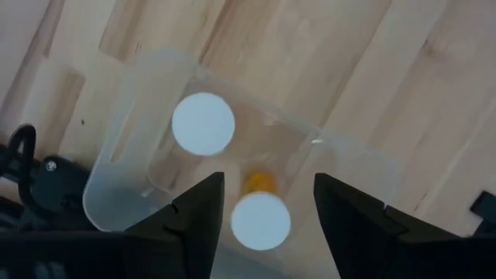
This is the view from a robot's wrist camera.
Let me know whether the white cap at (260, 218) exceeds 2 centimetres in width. Yep
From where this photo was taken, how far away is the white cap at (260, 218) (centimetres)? 17.8 centimetres
